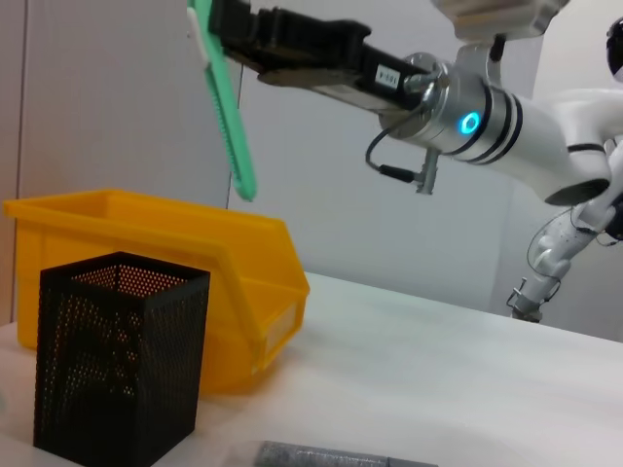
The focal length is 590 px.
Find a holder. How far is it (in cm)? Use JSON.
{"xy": [116, 360], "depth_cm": 32.7}
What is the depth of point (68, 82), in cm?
54.9
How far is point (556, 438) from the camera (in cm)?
46.2
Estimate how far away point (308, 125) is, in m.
0.858
